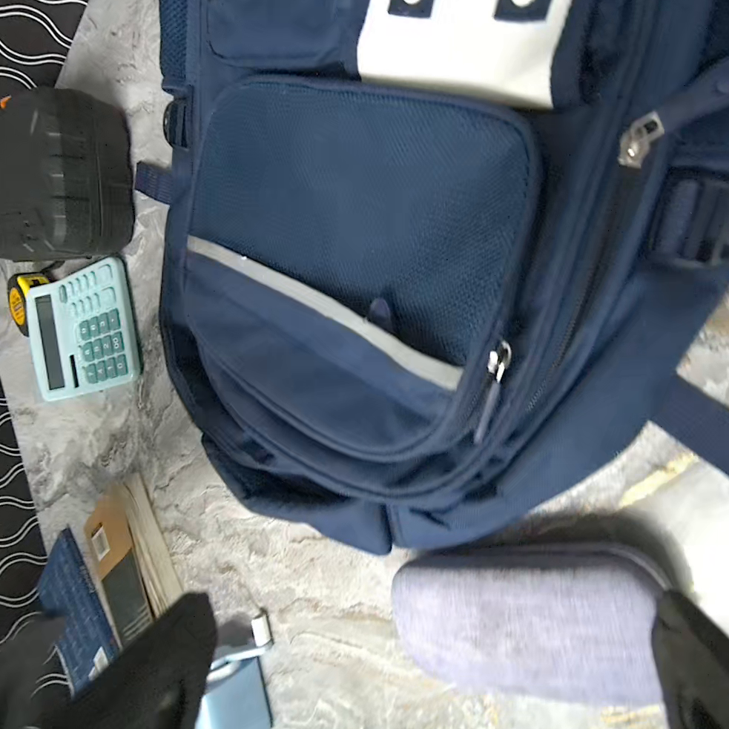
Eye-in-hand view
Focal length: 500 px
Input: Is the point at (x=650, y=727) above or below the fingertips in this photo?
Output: Below.
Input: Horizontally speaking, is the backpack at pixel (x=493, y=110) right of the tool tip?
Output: Yes.
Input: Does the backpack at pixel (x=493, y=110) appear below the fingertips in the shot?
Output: No.
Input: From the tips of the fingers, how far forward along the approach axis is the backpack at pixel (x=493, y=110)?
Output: 14.7 centimetres.
